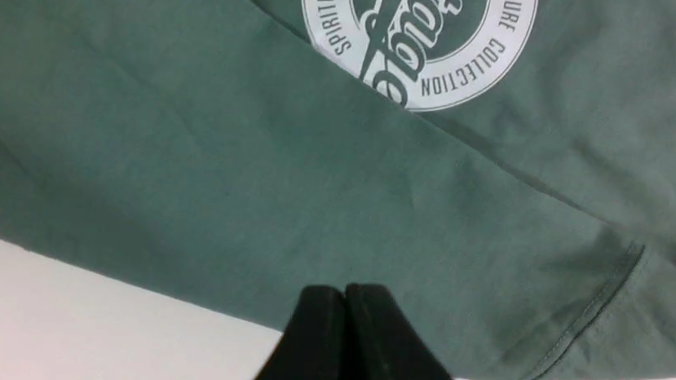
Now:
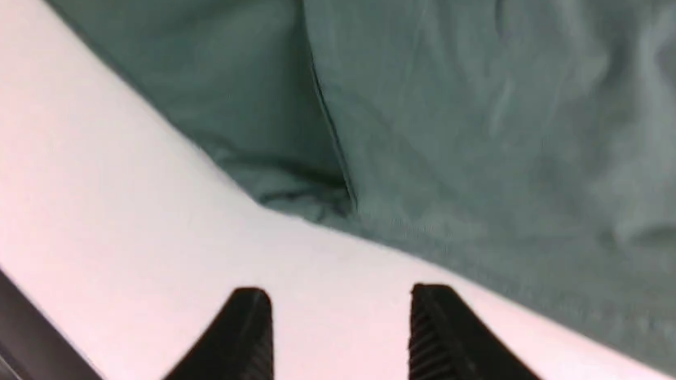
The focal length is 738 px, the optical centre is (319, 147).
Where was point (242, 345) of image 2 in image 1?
on the gripper
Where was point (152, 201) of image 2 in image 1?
out of view
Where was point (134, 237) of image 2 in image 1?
out of view
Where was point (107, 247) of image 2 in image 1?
out of view
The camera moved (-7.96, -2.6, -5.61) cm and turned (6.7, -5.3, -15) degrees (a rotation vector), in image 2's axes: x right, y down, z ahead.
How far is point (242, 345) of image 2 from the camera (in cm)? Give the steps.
Match in image 1: it moves with the camera, so can't triangulate
Depth by eye ≈ 9.3 cm
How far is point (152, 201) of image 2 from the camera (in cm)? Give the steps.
Match in image 1: out of view, so can't triangulate
Depth by eye ≈ 32.8 cm
